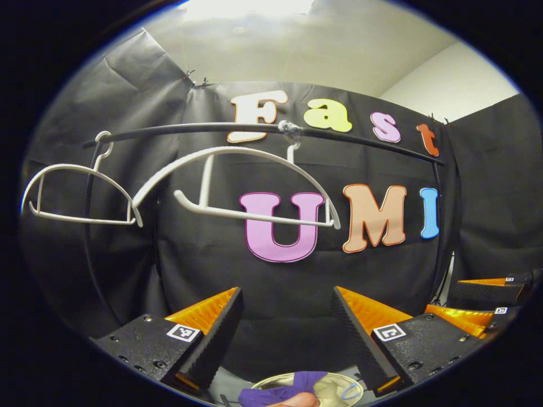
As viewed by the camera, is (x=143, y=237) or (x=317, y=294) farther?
(x=317, y=294)

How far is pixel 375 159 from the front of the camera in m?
0.64

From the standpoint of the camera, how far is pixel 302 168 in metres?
0.63

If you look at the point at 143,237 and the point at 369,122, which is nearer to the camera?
the point at 143,237

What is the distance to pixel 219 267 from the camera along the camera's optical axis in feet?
1.81

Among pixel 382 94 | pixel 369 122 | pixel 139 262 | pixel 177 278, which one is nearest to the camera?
pixel 139 262

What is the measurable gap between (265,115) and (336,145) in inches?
13.28

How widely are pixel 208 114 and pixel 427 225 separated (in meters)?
1.15

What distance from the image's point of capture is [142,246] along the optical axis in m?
0.48

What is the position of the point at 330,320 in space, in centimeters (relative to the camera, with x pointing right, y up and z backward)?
(21.7, -51.7, -53.5)

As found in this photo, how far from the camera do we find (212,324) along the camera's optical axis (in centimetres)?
8.3

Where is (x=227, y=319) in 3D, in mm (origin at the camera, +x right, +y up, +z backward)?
(-32, -90, -97)

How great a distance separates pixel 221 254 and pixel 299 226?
28.2 cm

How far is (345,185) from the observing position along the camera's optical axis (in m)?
0.61

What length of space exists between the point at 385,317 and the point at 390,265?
25.88 inches

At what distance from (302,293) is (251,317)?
0.22 m

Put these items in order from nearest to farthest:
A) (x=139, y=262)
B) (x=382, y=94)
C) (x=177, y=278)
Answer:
1. (x=139, y=262)
2. (x=177, y=278)
3. (x=382, y=94)

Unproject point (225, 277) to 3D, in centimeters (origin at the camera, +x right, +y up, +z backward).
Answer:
(-15.9, -28.1, -54.5)

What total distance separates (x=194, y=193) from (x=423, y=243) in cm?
96.0

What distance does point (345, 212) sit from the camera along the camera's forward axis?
1.936 feet

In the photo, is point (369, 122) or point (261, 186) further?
point (369, 122)

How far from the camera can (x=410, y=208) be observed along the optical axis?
0.59 m

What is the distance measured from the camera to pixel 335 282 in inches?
21.99
